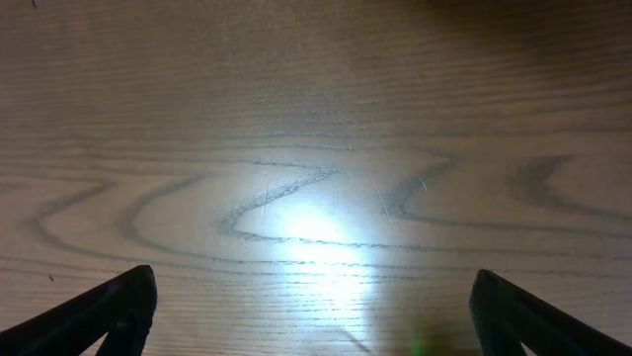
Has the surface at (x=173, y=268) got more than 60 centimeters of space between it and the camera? no
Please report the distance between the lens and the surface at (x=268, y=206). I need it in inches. 10.3 inches
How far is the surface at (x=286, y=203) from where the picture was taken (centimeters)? 25.9 centimeters
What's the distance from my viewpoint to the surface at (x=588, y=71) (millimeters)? 205 millimeters
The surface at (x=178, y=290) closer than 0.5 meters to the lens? yes
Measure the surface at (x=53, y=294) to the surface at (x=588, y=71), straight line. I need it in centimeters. 49.0 centimeters
